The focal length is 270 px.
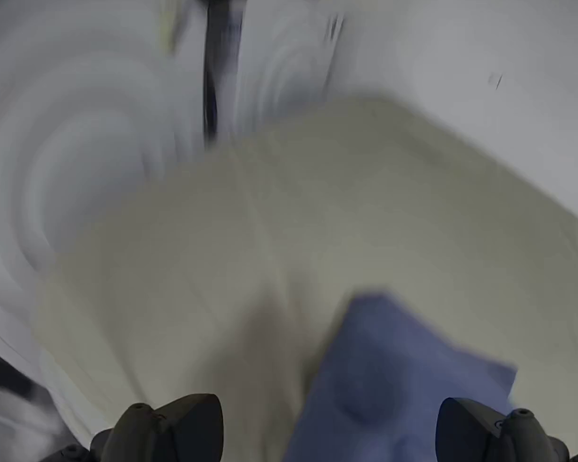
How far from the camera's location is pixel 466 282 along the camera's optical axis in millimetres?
302

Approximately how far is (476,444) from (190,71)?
628mm

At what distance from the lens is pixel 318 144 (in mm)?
507

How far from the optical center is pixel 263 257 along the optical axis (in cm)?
28.4

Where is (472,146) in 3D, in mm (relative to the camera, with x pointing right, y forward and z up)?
(722, 898, 387)

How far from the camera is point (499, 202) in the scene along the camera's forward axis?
1.697ft

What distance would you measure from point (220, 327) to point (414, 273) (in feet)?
0.761

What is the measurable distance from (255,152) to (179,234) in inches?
8.42

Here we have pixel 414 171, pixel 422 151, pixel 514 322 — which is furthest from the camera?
pixel 422 151

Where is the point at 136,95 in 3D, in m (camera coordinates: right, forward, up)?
(-0.269, 0.391, 0.244)

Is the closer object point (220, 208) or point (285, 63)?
point (220, 208)

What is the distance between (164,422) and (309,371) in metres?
0.159

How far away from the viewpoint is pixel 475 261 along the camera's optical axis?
33.5 centimetres

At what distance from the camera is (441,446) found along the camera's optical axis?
0.069m

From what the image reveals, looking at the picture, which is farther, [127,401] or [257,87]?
[257,87]

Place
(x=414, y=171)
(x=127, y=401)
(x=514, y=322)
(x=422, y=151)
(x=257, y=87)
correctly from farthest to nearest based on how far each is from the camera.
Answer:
(x=257, y=87) → (x=422, y=151) → (x=414, y=171) → (x=514, y=322) → (x=127, y=401)

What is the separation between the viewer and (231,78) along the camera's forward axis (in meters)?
0.583

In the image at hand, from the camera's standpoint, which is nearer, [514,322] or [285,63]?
[514,322]

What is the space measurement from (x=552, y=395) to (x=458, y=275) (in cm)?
22.2

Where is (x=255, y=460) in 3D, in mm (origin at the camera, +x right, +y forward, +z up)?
(-32, 145, -163)

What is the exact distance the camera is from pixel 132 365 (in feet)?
0.615

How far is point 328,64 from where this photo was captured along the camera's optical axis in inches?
38.65

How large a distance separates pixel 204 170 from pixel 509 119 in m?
1.089
